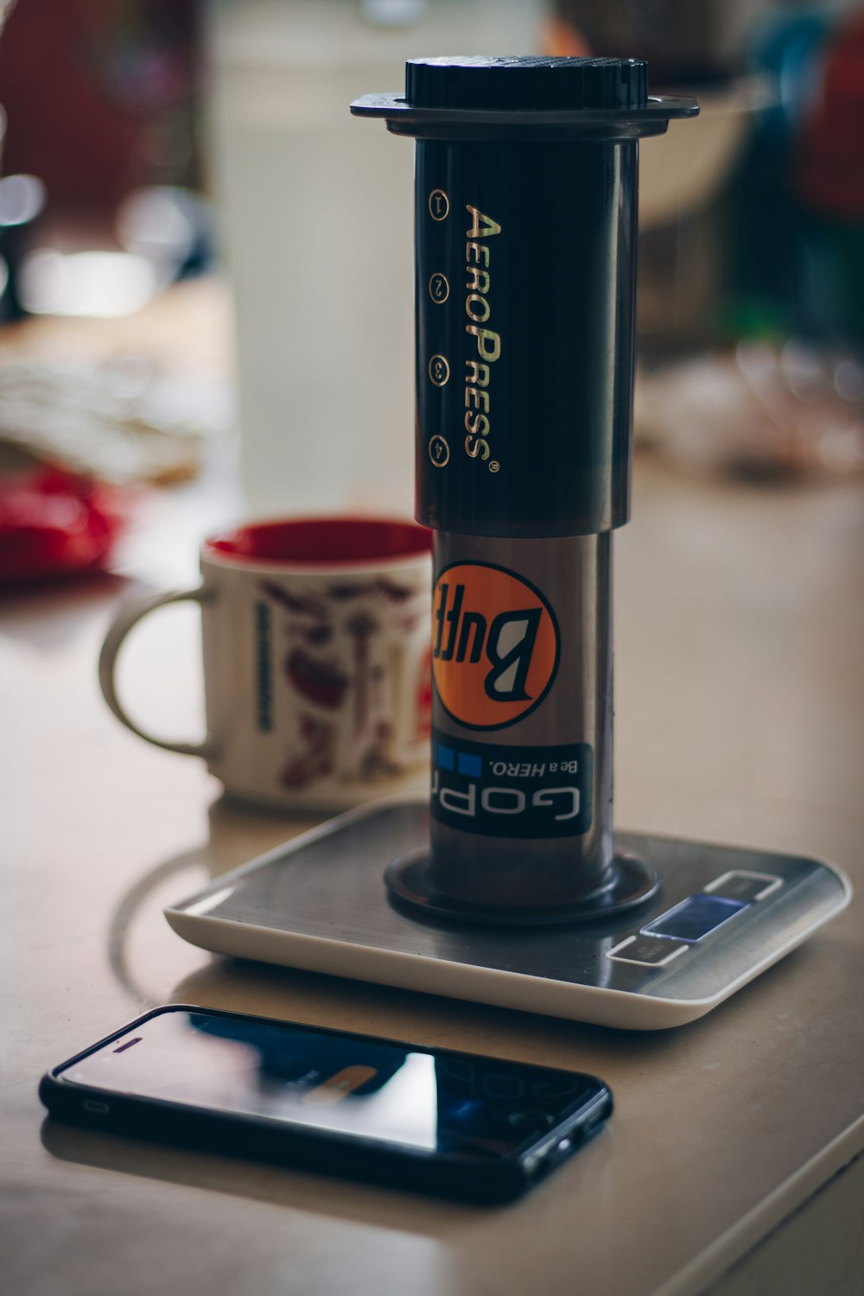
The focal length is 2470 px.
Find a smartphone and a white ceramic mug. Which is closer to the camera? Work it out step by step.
Smartphone: at (331, 1102), depth ≈ 63.7 cm
White ceramic mug: at (308, 660), depth ≈ 86.9 cm
Depths: 63.7 < 86.9
Closer to the camera: smartphone
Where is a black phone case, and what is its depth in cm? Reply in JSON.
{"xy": [319, 1140], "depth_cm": 62.1}
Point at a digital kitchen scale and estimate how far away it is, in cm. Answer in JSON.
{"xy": [517, 961], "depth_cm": 69.6}
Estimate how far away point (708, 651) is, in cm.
111.6
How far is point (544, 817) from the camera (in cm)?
71.3
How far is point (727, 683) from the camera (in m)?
1.057
